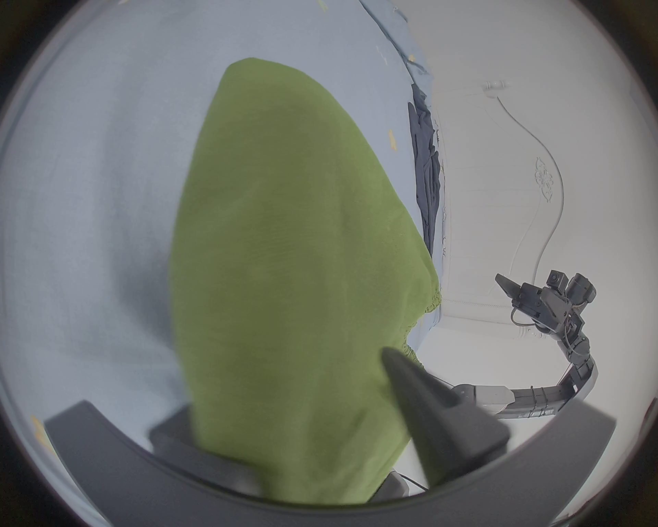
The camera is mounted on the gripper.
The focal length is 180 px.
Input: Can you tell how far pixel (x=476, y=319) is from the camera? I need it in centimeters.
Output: It's 63.7 centimeters away.
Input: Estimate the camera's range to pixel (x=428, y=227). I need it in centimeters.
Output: Its depth is about 38.6 centimeters.
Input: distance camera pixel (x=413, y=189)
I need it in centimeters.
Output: Close to 32.5 centimeters.
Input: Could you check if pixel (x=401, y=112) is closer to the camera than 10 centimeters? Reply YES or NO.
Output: NO.
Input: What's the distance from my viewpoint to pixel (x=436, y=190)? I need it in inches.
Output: Pixel (x=436, y=190) sits about 20.9 inches away.
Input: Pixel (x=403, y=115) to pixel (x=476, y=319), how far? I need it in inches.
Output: 33.0 inches
